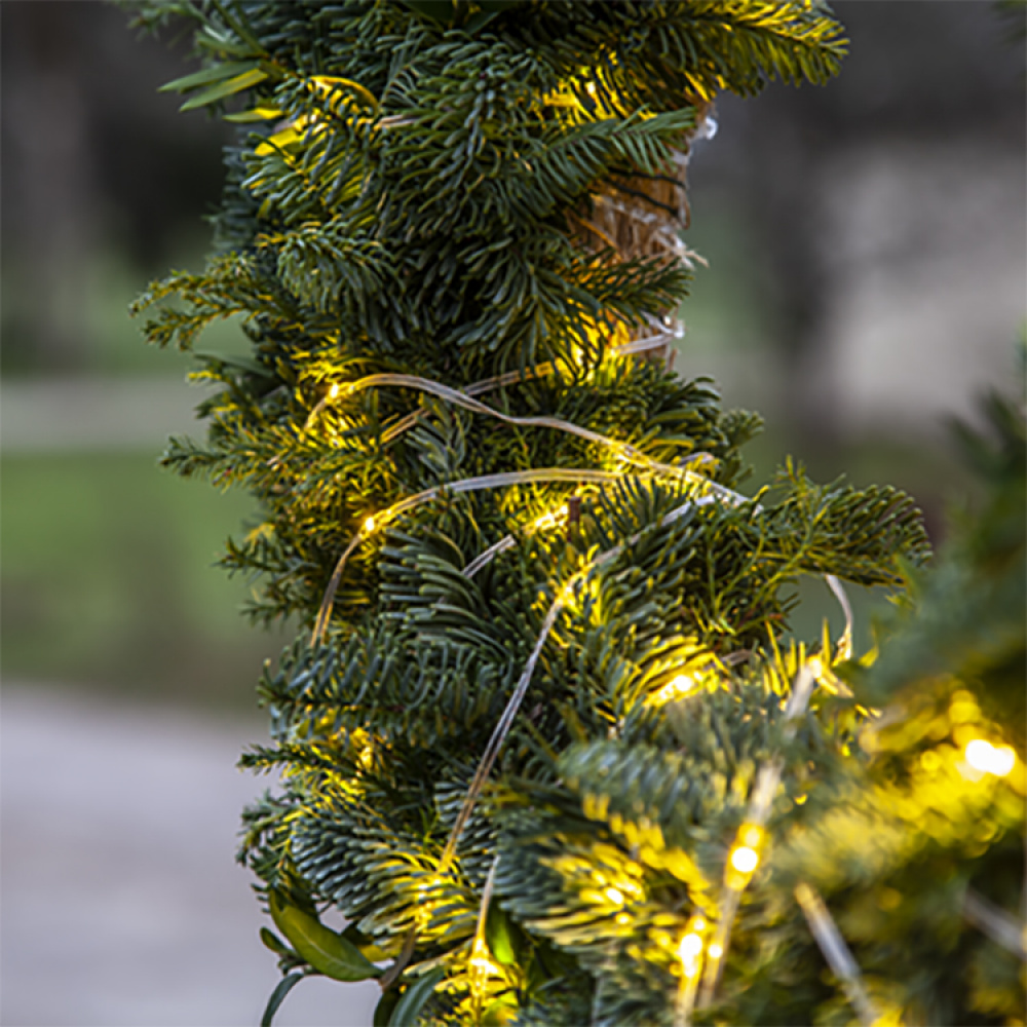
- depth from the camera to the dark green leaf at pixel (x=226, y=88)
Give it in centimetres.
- 52 cm
